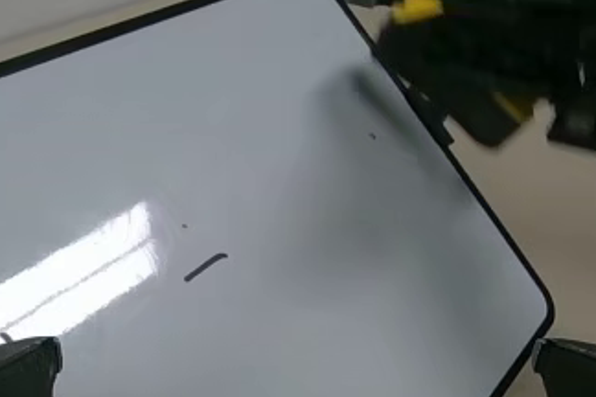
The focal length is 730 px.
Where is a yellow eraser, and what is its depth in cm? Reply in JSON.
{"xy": [422, 4], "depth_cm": 27.1}
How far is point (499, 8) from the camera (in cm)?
25.7
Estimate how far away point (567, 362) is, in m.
0.097
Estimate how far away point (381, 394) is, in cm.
25.4
